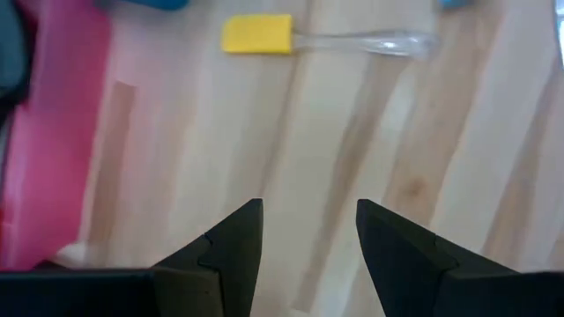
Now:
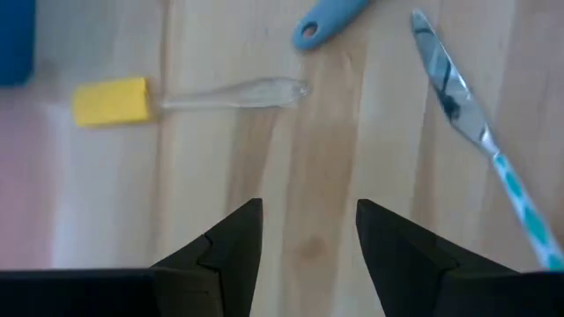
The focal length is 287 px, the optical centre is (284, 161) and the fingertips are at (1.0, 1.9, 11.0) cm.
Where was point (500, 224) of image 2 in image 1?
out of view
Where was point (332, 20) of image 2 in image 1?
out of view
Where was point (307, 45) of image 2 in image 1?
[445, 3]
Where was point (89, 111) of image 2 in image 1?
[238, 38]
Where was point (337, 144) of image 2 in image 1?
[457, 98]
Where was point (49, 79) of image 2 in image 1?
[202, 7]
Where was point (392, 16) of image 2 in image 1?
out of view
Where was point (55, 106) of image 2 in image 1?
[203, 32]
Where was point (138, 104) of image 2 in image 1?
[283, 38]
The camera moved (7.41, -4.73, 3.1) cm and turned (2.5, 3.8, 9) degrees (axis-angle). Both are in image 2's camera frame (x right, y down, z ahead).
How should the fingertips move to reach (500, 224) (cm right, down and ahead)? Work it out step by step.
Same point in image 1: out of view, so can't triangulate
Estimated depth ≈ 19.5 cm
Right of the camera ≈ 14.9 cm
Down from the camera ≈ 4.4 cm
From the fingertips = (right, down, depth) - fingertips = (14.9, 4.4, 19.5) - (1.0, 1.9, 11.0) = (13.9, 2.5, 8.5) cm
Would closing now pinch that exact spot? no
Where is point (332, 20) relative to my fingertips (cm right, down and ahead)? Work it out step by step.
Same point in image 1: out of view, so can't triangulate
Estimated depth ≈ 18.5 cm
Right of the camera = (x - centre x) × depth / focal length = (332 - 284) × 18.5 / 287 = 3.1 cm
Down from the camera = (y - centre y) × depth / focal length = (20 - 161) × 18.5 / 287 = -9.1 cm
From the fingertips = (right, down, depth) - fingertips = (3.1, -9.1, 18.5) - (1.0, 1.9, 11.0) = (2.1, -11.0, 7.5) cm
Would closing now pinch that exact spot? no
